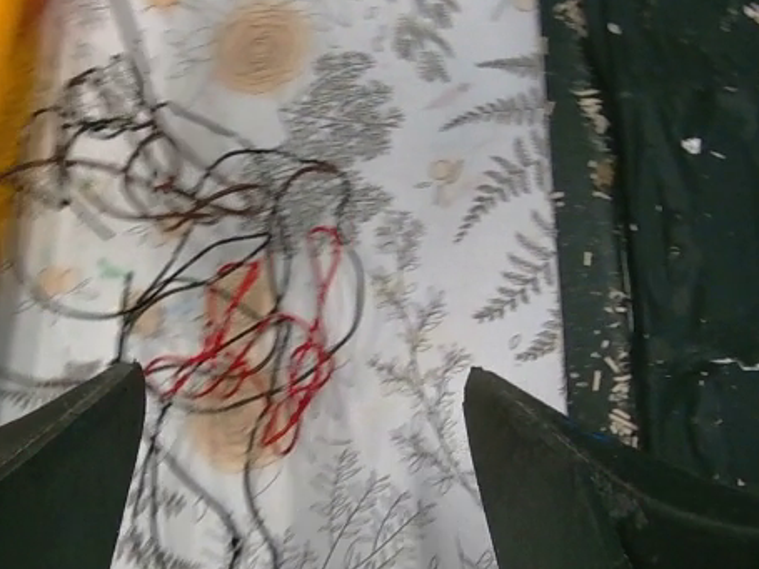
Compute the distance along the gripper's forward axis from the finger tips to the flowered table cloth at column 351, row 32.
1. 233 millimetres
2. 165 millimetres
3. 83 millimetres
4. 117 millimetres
2. 165 millimetres
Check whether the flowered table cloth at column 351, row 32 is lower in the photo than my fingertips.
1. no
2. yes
1. no
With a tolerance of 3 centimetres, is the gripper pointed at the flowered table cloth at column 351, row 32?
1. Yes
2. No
1. Yes
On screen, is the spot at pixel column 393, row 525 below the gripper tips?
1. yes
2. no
1. yes
